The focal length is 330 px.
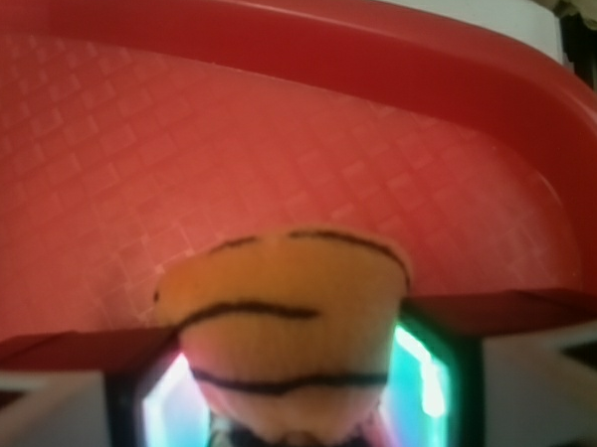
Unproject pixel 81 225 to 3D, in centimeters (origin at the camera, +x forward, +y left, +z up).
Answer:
(8.1, 5.6, -0.1)

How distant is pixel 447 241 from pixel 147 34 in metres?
0.099

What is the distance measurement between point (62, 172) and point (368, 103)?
8.5 cm

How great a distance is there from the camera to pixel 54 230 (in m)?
0.080

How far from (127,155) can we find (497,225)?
99 millimetres

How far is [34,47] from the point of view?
0.306 feet

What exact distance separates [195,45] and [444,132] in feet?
0.239

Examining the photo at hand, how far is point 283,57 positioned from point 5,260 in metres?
0.091

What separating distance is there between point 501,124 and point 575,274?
0.144 feet

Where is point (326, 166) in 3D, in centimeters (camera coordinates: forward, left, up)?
(8.6, -0.7, 1.5)

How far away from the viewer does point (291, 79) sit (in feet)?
0.301

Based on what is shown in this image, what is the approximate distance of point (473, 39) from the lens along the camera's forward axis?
0.251 feet

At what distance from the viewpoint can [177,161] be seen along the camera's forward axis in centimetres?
8.5

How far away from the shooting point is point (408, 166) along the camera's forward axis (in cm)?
8.7

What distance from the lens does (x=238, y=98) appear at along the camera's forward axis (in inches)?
3.55

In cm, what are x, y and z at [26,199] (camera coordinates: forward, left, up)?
(8.2, 7.3, 0.7)

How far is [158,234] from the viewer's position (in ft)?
0.265

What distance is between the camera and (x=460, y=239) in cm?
8.2
